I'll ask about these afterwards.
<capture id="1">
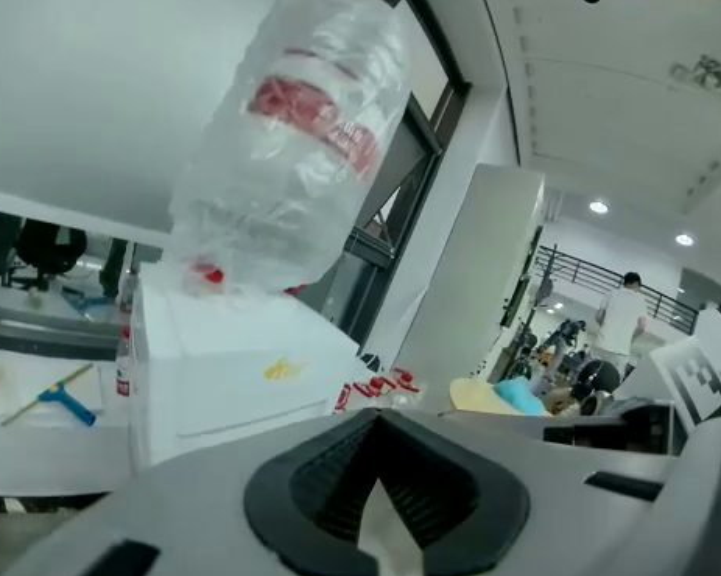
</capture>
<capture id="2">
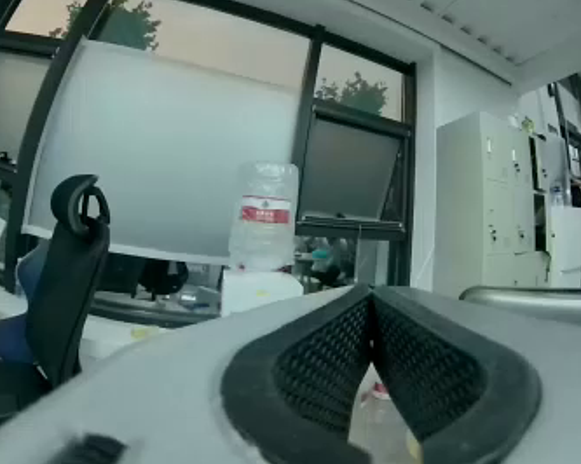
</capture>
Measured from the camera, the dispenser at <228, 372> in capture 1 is 0.21 m away.
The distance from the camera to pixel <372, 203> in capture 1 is 1.39 m.
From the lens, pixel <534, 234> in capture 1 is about 1.49 m away.
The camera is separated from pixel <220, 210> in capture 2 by 1.68 m.
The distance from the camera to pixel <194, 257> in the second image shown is 1.66 m.
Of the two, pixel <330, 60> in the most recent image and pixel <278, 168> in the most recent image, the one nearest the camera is pixel <278, 168> in the most recent image.
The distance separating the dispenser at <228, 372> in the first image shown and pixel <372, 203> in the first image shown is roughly 1.34 m.
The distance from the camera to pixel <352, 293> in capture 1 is 1.63 m.
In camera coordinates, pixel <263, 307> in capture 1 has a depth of 0.31 m.
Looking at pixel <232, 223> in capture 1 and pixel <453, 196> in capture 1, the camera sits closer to pixel <232, 223> in capture 1.
